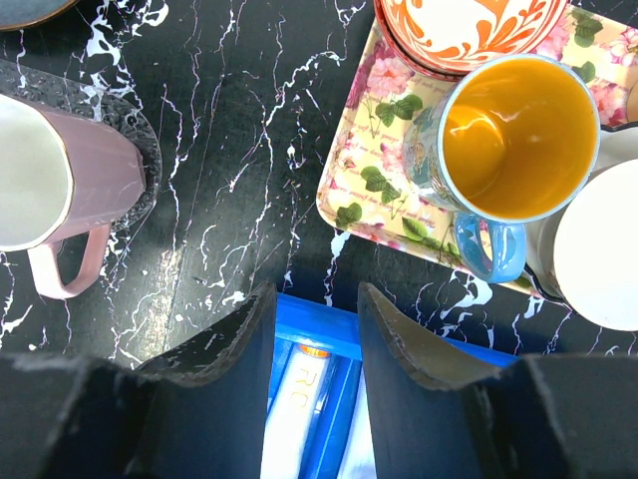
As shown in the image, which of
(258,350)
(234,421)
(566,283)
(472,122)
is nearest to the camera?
(234,421)

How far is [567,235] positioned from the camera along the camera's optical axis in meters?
0.251

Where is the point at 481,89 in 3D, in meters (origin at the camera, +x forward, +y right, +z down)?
(0.241, 0.099, -0.096)

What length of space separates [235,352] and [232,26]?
0.985 feet

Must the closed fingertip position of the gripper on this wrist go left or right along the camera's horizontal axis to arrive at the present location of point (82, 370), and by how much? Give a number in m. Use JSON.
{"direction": "left", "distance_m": 0.019}

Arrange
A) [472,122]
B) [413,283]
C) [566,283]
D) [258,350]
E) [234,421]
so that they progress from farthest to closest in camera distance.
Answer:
1. [413,283]
2. [472,122]
3. [566,283]
4. [258,350]
5. [234,421]

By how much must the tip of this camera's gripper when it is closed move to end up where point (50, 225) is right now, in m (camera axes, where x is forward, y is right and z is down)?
(0.064, -0.149, -0.030)

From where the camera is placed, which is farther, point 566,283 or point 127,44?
point 127,44

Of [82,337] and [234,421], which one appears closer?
[234,421]

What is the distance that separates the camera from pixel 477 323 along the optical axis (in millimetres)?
340

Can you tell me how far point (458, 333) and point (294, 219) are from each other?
17.4cm

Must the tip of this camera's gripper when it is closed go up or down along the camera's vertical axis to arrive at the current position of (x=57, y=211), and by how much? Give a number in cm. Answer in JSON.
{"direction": "up", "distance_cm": 3.7}

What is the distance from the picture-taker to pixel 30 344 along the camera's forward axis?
1.130 ft

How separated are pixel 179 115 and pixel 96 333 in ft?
0.671

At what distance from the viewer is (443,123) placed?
7.88 inches

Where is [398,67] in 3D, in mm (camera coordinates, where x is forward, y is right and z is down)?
(306, 59, -139)

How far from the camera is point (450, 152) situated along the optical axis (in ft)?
0.999

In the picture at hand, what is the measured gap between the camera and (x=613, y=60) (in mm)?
305

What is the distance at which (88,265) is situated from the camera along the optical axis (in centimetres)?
26.3

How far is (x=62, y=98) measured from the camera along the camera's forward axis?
312mm

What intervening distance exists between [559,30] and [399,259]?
0.218 meters

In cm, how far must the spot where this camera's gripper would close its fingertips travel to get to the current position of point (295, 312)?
13.6

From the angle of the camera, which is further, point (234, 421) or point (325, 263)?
point (325, 263)

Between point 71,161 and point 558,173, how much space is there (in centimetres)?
26.6

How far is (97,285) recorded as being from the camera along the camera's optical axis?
0.337m

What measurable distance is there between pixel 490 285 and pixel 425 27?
212mm

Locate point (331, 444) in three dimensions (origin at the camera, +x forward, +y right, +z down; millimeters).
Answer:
(336, 7, 174)
